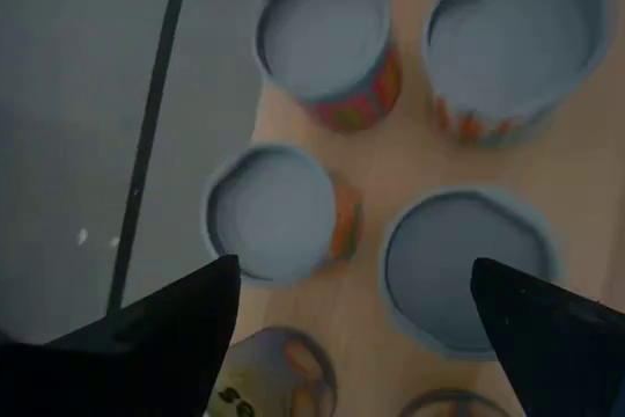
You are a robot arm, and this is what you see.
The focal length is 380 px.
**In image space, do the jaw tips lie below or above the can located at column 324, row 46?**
Below.

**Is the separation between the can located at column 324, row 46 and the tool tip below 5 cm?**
No.

